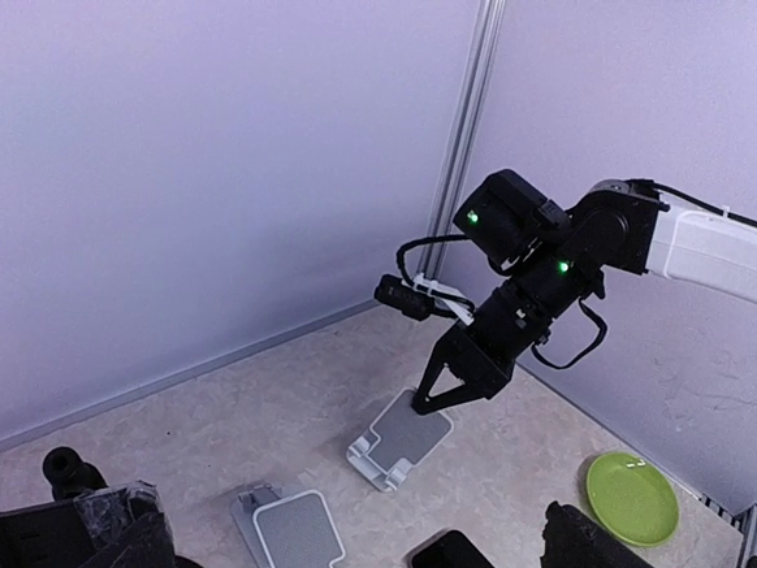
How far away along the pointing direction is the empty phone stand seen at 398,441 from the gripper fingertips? 28.2 cm.
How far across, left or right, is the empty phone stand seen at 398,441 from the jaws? Right 4.6 cm.
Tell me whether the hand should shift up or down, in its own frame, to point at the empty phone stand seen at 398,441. Down.
